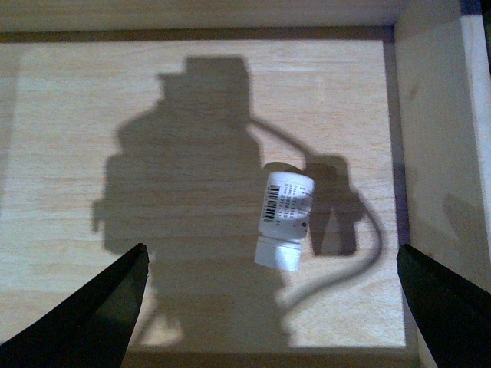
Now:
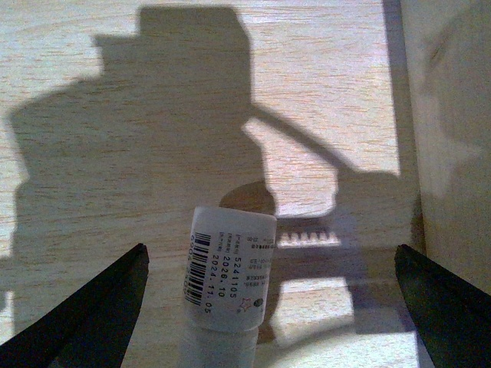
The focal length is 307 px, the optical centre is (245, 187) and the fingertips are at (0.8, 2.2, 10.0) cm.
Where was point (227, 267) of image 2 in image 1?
[289, 202]
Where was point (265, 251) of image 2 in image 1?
[308, 196]
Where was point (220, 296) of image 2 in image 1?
[284, 217]
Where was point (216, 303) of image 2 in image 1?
[282, 221]
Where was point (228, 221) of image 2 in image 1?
[290, 178]
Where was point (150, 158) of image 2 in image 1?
[239, 148]
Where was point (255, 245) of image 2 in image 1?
[304, 192]
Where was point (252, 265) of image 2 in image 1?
[302, 203]
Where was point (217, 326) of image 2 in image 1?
[282, 233]
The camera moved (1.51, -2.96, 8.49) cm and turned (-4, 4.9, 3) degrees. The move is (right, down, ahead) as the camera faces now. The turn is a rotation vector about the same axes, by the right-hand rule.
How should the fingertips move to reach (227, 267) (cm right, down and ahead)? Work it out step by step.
Same point in image 1: (289, 202)
Lens distortion: small
Without the rotation = (289, 202) rotated by (4, -4.9, -3) degrees = (263, 179)
Parallax in y = 179 − 267 = -88 px
Pixels from centre = 179 − 187 = -8 px
Depth = (focal length × move down − pixels from centre × move ahead) ÷ parallax = (307 × (-2.96) − (-8) × 8.49) ÷ (-88) = (-908.72 − (-67.92)) ÷ (-88) = -840.8 ÷ (-88) = 9.6 cm
Right of the camera = (x − centre x) × depth ÷ focal length = (227 − 245) × 9.6 ÷ 307 = -0.6 cm
Down from the camera = (y − centre y) × depth ÷ focal length = (267 − 187) × 9.6 ÷ 307 = 2.5 cm
From the fingertips = (right, down, depth) − fingertips = (-0.6, 2.5, 9.6) − (0.8, 2.2, 10.0) = (-1.4, 0.3, -0.4) cm
If I closed now, would that point be between the fingertips? yes
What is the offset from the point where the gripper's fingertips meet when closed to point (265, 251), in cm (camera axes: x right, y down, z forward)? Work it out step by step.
Same point in image 1: (308, 196)
Lens distortion: small
Without the rotation = (308, 196) rotated by (4, -4.9, -3) degrees = (281, 172)
Parallax in y = 172 − 251 = -79 px
Pixels from centre = 172 − 187 = -15 px
Depth = (focal length × move down − pixels from centre × move ahead) ÷ parallax = (307 × (-2.96) − (-15) × 8.49) ÷ (-79) = (-908.72 − (-127.35)) ÷ (-79) = -781.37 ÷ (-79) = 9.9 cm
Right of the camera = (x − centre x) × depth ÷ focal length = (265 − 245) × 9.9 ÷ 307 = 0.6 cm
Down from the camera = (y − centre y) × depth ÷ focal length = (251 − 187) × 9.9 ÷ 307 = 2.1 cm
From the fingertips = (right, down, depth) − fingertips = (0.6, 2.1, 9.9) − (0.8, 2.2, 10.0) = (-0.2, -0.1, -0.1) cm
If I closed now, would that point be between the fingertips? yes
